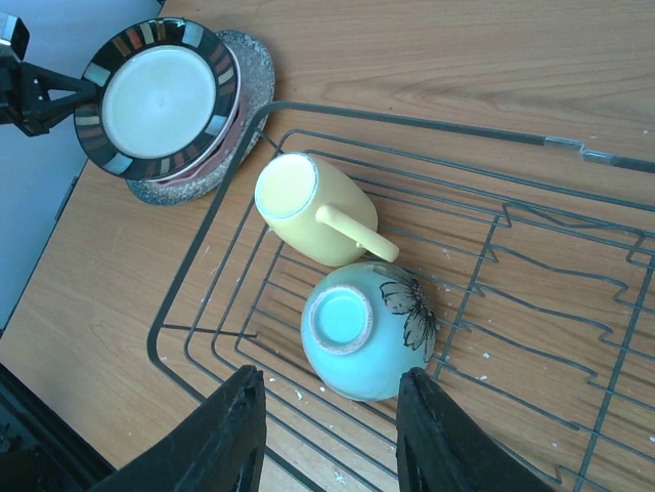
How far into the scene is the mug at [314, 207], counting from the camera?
29.8 cm
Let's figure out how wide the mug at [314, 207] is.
7.3 cm
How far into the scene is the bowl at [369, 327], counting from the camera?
29.0 cm
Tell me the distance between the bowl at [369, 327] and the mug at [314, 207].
9.6 cm
